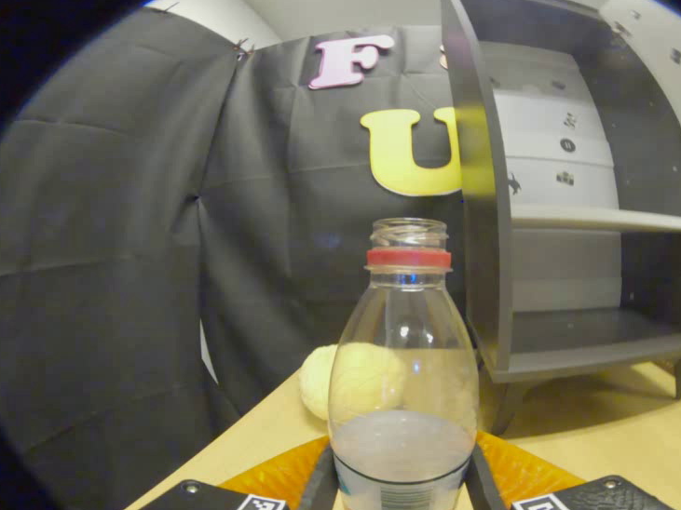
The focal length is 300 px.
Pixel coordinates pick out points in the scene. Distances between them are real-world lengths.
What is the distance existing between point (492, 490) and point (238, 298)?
0.791 m

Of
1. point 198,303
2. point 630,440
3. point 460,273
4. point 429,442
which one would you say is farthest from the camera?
point 198,303

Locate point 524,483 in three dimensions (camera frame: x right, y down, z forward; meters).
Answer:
(0.062, 0.095, 0.061)

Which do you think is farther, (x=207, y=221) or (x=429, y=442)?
(x=207, y=221)

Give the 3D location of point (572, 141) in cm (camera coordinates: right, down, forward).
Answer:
(51.4, -33.0, 49.4)

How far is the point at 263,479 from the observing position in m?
0.085

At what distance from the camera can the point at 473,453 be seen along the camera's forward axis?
9.2 centimetres

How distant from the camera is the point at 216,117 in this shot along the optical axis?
837mm

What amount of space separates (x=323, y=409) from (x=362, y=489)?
12.66 inches

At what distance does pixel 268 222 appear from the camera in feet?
2.593

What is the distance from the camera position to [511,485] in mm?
62

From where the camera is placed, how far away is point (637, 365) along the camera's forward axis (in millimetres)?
360

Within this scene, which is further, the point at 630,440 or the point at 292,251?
the point at 292,251

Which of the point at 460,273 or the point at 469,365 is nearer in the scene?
the point at 469,365

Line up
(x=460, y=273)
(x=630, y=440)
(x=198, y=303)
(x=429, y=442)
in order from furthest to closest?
1. (x=198, y=303)
2. (x=460, y=273)
3. (x=630, y=440)
4. (x=429, y=442)

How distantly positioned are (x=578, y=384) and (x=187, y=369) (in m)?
0.911

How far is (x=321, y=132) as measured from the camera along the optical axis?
2.642ft

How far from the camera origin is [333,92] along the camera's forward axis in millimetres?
822

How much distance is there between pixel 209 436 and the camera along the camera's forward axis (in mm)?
633

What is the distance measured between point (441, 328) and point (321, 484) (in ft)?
0.290

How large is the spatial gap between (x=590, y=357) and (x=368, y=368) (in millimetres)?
354

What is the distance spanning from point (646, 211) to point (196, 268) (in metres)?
1.089

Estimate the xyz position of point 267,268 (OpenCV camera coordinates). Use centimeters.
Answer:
(-19.9, 3.8, 79.3)
